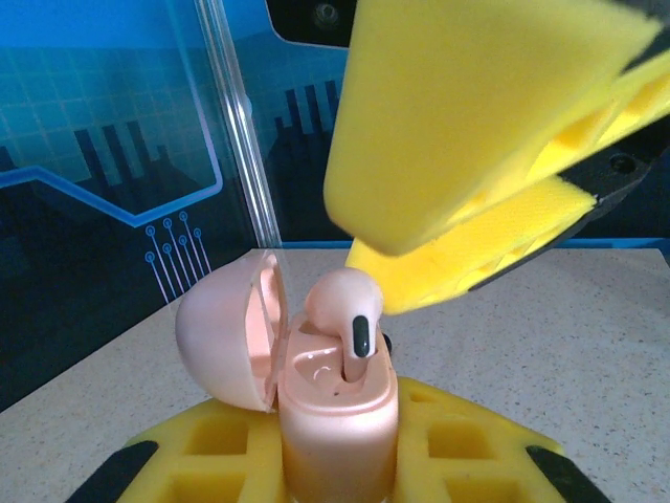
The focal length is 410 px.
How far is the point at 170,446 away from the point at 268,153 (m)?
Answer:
0.820
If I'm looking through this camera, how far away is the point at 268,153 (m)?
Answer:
0.840
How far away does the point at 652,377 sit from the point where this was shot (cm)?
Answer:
34.0
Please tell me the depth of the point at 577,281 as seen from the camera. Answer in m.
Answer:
0.505
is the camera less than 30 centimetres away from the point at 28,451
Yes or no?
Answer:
No.
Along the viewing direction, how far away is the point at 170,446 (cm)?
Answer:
6.1
